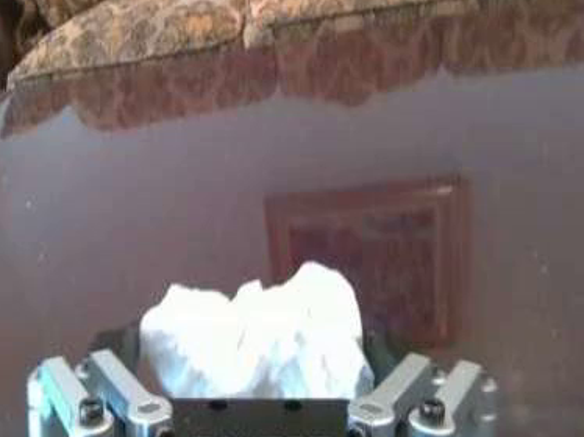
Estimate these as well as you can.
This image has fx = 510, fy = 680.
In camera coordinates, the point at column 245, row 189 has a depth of 15.3 inches.
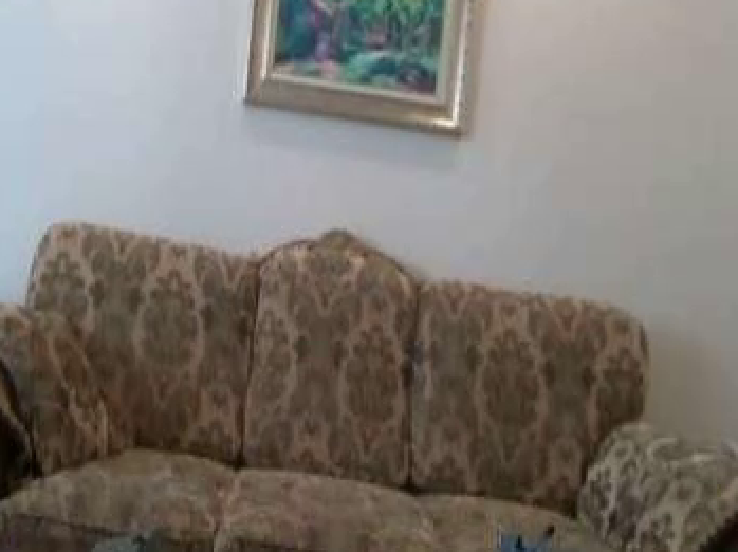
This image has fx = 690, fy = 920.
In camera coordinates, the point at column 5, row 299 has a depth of 96.4 inches.
